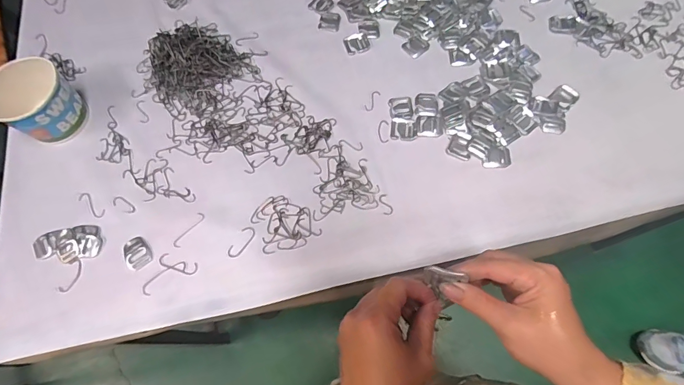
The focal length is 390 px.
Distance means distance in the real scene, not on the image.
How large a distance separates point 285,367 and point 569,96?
103.6 centimetres

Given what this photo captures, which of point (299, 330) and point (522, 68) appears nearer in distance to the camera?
point (522, 68)

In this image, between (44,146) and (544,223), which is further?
(44,146)

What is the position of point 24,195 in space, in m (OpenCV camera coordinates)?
(-0.412, 0.004, 0.506)

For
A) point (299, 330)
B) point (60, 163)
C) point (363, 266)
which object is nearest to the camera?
point (363, 266)

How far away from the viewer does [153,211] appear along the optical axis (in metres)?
0.487

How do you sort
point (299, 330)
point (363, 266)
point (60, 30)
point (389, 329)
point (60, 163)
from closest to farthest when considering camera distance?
point (389, 329), point (363, 266), point (60, 163), point (60, 30), point (299, 330)

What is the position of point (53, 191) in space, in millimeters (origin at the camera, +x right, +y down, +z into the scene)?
(-373, -2, 505)

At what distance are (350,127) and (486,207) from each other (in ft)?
0.651

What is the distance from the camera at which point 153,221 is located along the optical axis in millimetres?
482

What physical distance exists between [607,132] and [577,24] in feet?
0.564

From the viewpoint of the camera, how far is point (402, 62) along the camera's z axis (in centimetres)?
55.6

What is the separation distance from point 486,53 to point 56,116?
574mm

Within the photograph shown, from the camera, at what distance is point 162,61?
53.3cm

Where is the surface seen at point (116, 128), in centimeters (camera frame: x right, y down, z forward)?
(-31.0, -8.8, 53.3)

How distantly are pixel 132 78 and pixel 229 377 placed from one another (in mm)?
927

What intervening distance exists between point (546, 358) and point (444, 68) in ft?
1.304

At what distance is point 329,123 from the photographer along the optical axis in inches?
20.51

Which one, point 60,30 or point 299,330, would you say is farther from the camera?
point 299,330

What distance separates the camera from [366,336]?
29.2 cm

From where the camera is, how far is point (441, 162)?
1.645 feet

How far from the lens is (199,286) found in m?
0.451

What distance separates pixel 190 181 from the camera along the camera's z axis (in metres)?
0.501
